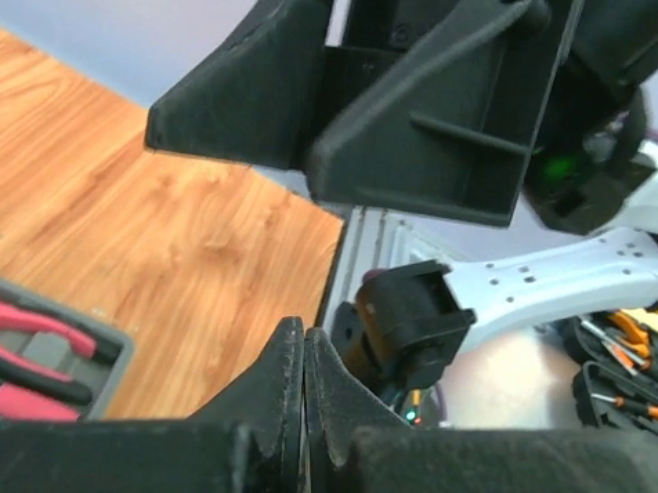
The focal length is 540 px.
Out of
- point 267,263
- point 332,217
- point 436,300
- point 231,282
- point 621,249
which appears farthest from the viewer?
point 332,217

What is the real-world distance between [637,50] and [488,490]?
25.7 cm

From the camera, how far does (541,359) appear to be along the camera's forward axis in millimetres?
691

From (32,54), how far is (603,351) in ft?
2.619

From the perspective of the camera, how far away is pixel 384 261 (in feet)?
2.222

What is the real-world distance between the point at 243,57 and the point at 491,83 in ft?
0.249

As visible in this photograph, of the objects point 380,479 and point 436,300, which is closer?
point 380,479

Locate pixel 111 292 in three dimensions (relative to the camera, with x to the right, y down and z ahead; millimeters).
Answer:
(-185, 39, 449)

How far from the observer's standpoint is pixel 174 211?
55.2 cm

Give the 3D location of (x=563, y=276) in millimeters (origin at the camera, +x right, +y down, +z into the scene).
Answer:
(186, 24, 435)

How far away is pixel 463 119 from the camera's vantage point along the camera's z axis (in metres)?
0.158

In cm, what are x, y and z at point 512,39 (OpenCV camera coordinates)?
(5.3, -6.0, 16.1)

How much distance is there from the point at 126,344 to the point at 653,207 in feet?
1.247

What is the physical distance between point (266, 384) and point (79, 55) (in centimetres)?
71.2

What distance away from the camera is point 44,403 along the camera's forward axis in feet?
1.105

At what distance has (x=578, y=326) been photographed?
2.386ft

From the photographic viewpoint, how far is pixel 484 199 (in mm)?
169

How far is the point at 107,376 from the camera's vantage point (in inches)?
15.08

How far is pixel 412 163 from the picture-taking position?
0.142 metres

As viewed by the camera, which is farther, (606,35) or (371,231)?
(371,231)

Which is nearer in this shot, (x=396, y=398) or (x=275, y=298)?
(x=396, y=398)

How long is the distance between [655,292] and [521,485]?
0.498 metres

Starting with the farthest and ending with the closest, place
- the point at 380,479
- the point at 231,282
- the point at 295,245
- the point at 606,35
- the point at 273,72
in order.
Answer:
the point at 295,245 > the point at 231,282 > the point at 606,35 > the point at 273,72 > the point at 380,479
